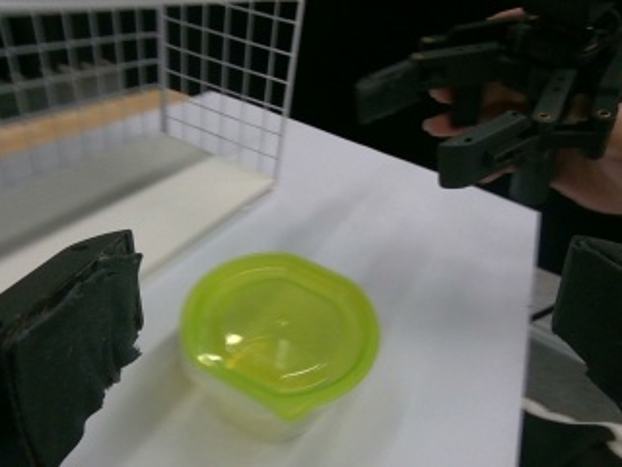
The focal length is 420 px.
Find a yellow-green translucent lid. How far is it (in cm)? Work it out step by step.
Position in the image: (280, 325)
Edges: (203, 280), (360, 376)
Span in the image = sqrt((360 - 203)**2 + (376 - 280)**2) = 184 px
Real span ~ 10.0 cm
Distance = focal length * real span / span in the image = 420 * 10.0 / 184 = 22.8 cm
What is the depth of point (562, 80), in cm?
19.8
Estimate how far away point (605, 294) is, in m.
0.075
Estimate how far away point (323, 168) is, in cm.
51.8
